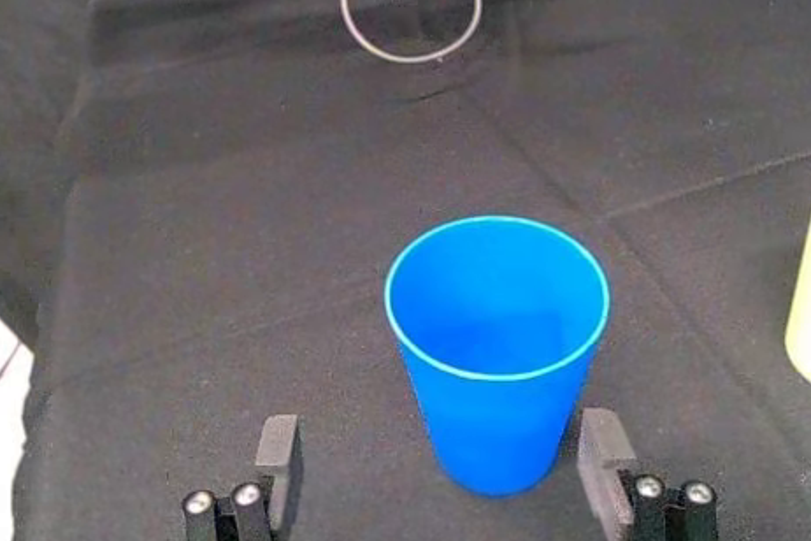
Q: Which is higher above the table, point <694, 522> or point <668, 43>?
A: Point <694, 522>.
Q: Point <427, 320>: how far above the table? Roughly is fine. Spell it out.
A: Five centimetres.
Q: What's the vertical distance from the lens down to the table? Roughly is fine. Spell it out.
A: Twenty-three centimetres.
